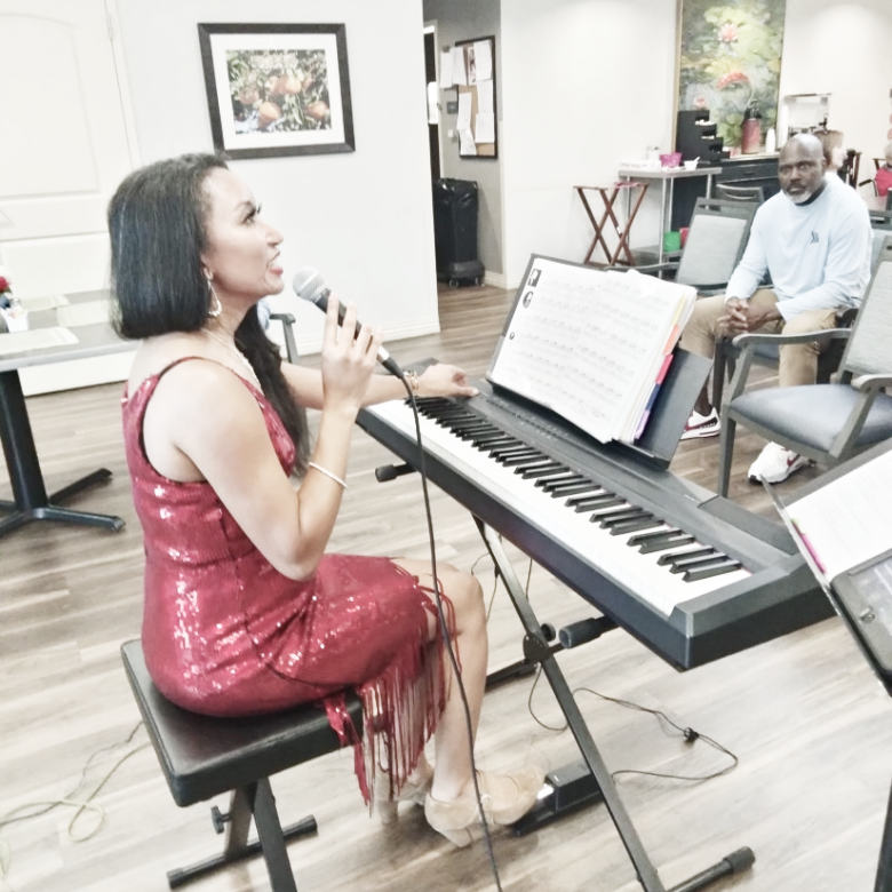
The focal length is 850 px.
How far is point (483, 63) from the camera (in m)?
6.668
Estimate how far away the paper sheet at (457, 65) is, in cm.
704.7
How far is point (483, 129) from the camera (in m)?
6.871
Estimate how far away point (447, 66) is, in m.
7.256
